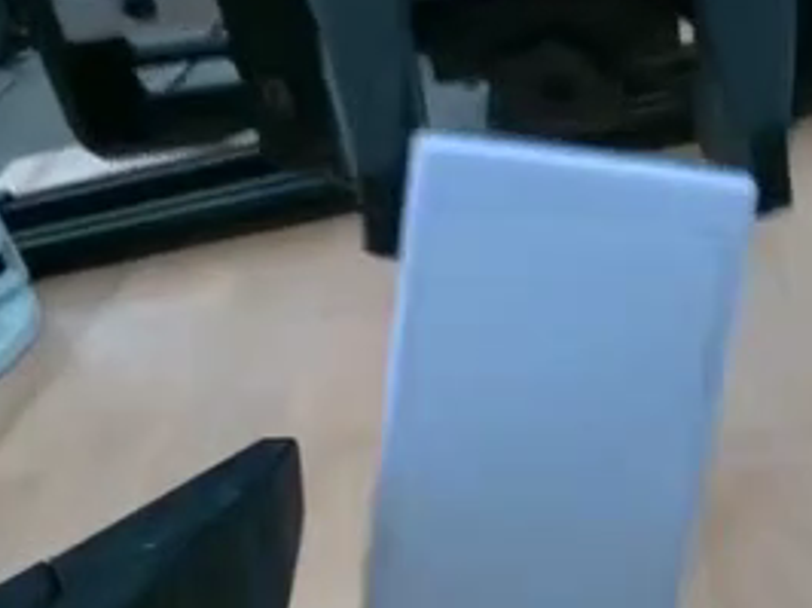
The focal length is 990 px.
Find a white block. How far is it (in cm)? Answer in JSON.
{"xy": [572, 273], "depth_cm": 10.0}
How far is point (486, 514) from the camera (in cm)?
10.3
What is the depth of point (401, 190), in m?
0.106
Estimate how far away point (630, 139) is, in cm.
46.2
